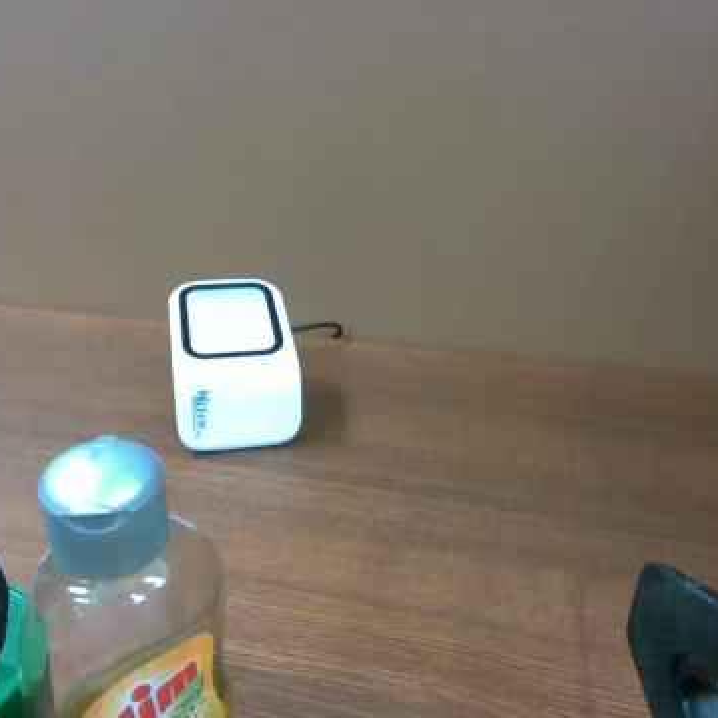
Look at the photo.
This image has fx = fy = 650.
Query: Is the white barcode scanner narrow enough for a parallel gripper with a 0.05 meters stroke? Reply YES or NO.
Result: NO
Query: Destination is the bottle. Moving the white barcode scanner there: closer to the camera or farther from the camera?
Result: closer
Query: In the image, to move the white barcode scanner to the bottle, is the direction down or up?
Result: down
